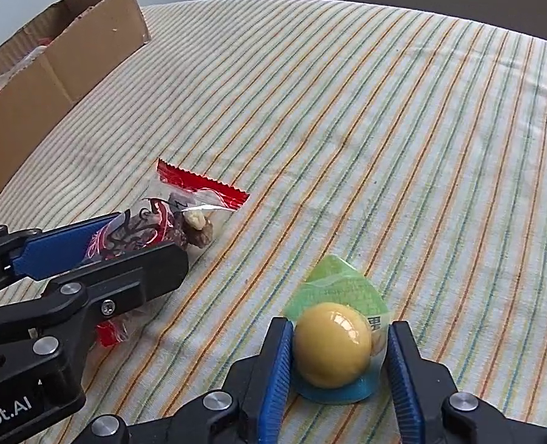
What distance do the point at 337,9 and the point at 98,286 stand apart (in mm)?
230

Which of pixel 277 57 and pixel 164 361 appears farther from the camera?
pixel 277 57

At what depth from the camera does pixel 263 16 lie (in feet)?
0.798

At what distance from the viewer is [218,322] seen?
0.455 ft

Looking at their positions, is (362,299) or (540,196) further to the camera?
(540,196)

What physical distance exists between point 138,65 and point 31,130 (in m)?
0.097

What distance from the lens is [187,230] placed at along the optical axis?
14.5 centimetres

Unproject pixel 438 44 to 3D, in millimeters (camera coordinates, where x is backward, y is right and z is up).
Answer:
(-193, 95, 110)

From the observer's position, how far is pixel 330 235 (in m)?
0.148

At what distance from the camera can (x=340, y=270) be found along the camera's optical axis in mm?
115

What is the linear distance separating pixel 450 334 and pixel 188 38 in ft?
0.885

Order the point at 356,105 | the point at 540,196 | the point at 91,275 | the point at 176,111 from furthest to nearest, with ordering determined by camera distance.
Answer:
the point at 176,111 → the point at 356,105 → the point at 540,196 → the point at 91,275

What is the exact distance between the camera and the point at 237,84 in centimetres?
20.4

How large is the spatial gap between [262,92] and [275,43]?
4.9 centimetres

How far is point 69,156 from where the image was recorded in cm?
21.2

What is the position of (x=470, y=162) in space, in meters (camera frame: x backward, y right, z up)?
(-0.150, 0.088, 0.028)

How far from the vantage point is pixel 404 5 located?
573 mm

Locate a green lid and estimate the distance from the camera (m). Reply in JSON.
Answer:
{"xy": [336, 283], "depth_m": 0.111}
